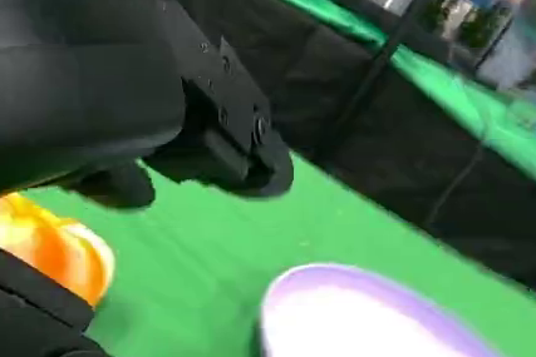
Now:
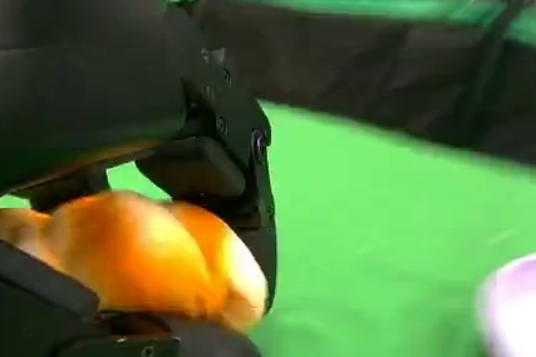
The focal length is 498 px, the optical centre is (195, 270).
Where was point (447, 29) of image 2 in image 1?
[345, 39]
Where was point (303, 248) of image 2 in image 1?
[165, 227]
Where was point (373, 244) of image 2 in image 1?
[217, 234]
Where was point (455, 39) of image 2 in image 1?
[348, 50]
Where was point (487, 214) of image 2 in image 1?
[308, 224]
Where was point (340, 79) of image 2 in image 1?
[248, 54]
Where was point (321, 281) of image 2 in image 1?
[171, 257]
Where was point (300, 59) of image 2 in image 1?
[218, 23]
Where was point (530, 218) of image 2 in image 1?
[337, 233]
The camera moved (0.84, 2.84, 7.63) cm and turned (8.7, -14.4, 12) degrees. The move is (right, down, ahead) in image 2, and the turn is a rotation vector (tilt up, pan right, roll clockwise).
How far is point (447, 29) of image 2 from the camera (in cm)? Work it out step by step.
Match in image 1: (345, 39)
Lens distortion: too large to triangulate
Depth by eye ≈ 74.3 cm
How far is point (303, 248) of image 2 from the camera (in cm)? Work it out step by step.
Match in image 1: (165, 227)
Lens distortion: small
Without the rotation = (165, 227) rotated by (-8.7, 14.4, -12) degrees = (290, 297)
Parallax in y = 297 − 248 = 49 px
Pixels from centre = 297 − 270 = 27 px
Depth = (focal length × move down − pixels from centre × move ahead) ÷ parallax = (498 × 2.84 − 27 × 7.63) ÷ 49 = (1414.32 − 206.01) ÷ 49 = 1208.31 ÷ 49 = 24.7 cm
